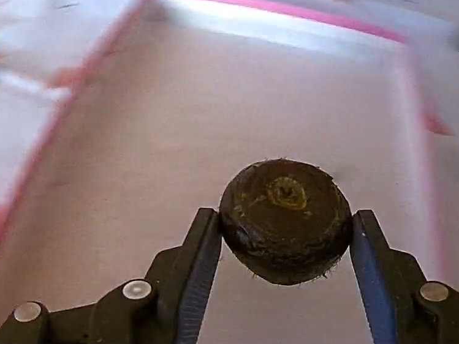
Prompt: In the wrist camera image, does the tray at (210, 82) need to be moved right or left to be at the dark lumpy fruit at (285, 212)?
[1] right
[2] left
Response: 1

Prompt: Benchmarked against the tray at (210, 82), is the dark lumpy fruit at (285, 212) farther or closer from the viewer's standpoint?
[1] closer
[2] farther
Response: 1

Prompt: If someone slid the dark lumpy fruit at (285, 212) over to the tray at (210, 82), would it travel up or down in the frame?
[1] down
[2] up
Response: 2

Prompt: The dark lumpy fruit at (285, 212) narrower than 0.026 metres?
[1] No
[2] Yes
Response: 1

